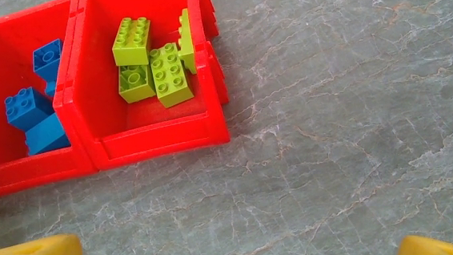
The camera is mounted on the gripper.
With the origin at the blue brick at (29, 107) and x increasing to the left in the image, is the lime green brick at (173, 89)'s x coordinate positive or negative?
negative
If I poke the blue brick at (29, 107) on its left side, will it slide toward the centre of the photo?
yes
